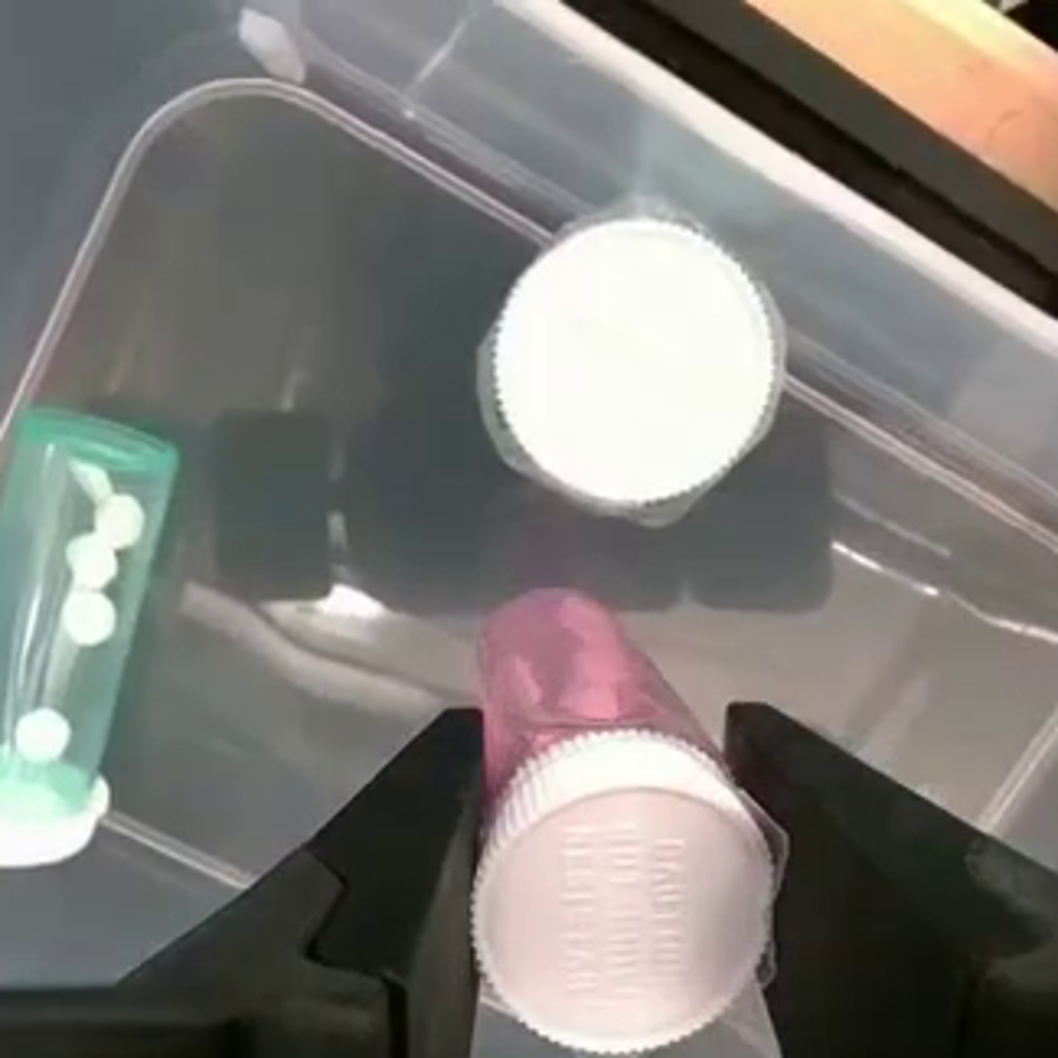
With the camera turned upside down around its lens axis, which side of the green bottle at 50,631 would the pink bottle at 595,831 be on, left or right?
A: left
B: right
A

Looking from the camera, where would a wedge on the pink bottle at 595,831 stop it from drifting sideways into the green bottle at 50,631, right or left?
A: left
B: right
A

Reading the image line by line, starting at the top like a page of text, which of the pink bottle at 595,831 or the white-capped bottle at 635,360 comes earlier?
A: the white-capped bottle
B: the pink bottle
A

